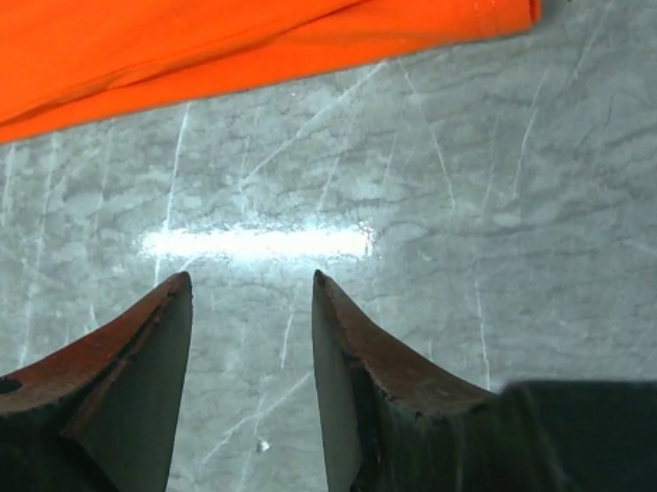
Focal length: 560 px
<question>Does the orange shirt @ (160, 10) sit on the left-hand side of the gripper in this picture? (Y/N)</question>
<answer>Y</answer>
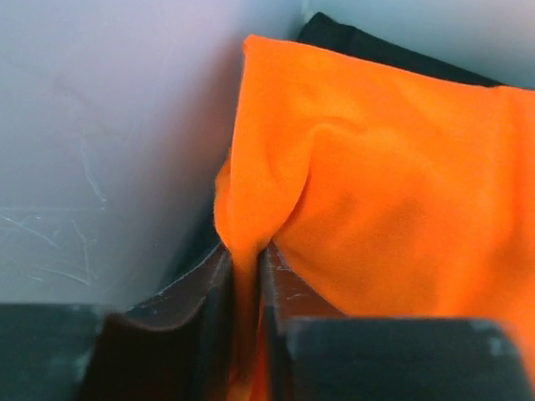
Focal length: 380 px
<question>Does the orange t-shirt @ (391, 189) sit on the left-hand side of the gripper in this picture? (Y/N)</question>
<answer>N</answer>
